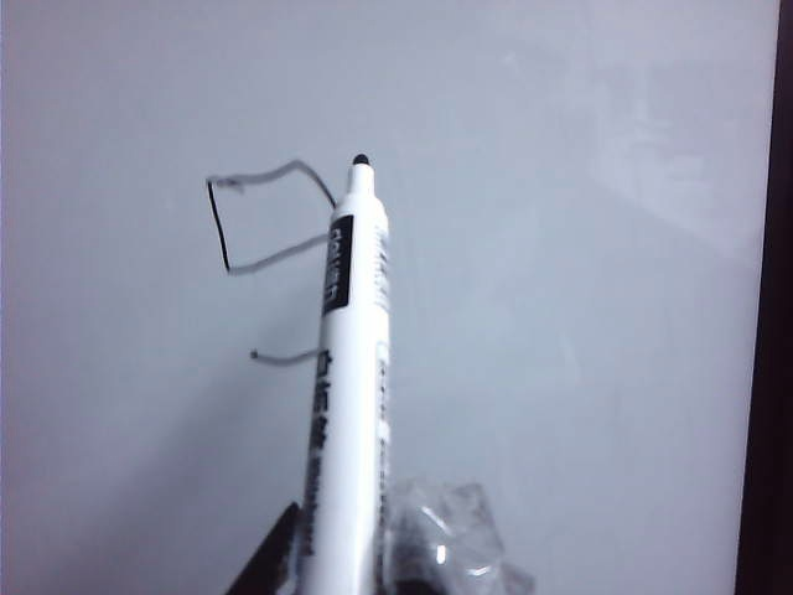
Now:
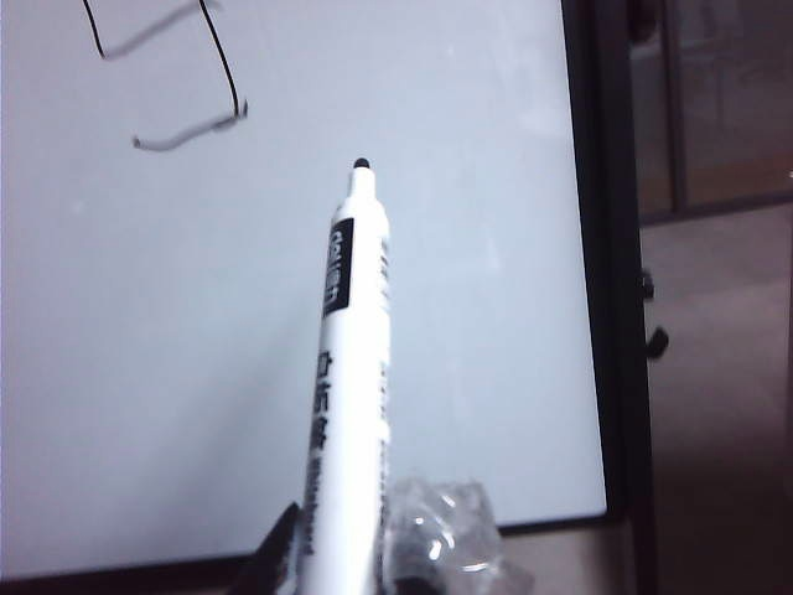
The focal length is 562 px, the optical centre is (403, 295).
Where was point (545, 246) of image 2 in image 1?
[702, 508]
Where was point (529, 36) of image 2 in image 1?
[718, 302]
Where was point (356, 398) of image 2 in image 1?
moved
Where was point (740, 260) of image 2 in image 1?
out of view
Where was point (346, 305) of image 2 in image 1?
moved
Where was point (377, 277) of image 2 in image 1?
moved
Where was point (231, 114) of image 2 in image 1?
hidden
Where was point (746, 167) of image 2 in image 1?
out of view
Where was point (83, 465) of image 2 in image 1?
out of view
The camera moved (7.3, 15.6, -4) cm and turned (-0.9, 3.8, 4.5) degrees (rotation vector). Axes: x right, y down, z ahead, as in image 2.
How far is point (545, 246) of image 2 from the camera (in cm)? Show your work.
Same point in image 1: (702, 508)
Lens distortion: small
Without the rotation = (702, 508) rotated by (0.9, -3.8, -4.5) degrees = (669, 469)
Disparity in y = 469 - 246 = 223 px
Pixels from centre = 469 - 295 = 174 px
Depth = (focal length · move down - pixels from centre · move ahead) / disparity = (562 · 15.6 - 174 · (-4)) / 223 = (8767.2 - (-696)) / 223 = 9463.2 / 223 = 42.4 cm
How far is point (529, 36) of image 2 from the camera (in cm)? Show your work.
Same point in image 1: (718, 302)
Lens distortion: small
Without the rotation = (718, 302) rotated by (0.9, -3.8, -4.5) degrees = (670, 271)
Disparity in y = 271 - 36 = 235 px
Pixels from centre = 271 - 295 = -24 px
Depth = (focal length · move down - pixels from centre · move ahead) / disparity = (562 · 15.6 - (-24) · (-4)) / 235 = (8767.2 - 96) / 235 = 8671.2 / 235 = 36.9 cm
